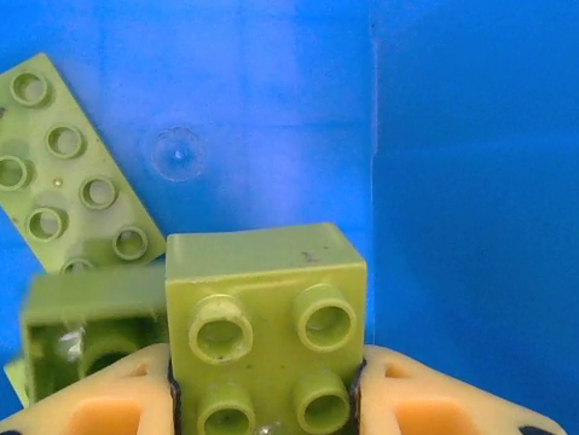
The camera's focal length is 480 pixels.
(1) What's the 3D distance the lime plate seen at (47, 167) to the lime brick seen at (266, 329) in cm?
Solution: 8.6
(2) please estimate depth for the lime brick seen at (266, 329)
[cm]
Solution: 7.1
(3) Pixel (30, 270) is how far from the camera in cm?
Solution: 13.4
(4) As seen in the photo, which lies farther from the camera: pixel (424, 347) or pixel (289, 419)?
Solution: pixel (424, 347)
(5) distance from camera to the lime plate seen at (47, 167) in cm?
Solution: 12.3
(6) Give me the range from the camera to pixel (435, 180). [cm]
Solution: 12.5
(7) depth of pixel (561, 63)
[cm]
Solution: 8.5
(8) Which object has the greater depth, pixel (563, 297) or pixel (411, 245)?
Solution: pixel (411, 245)
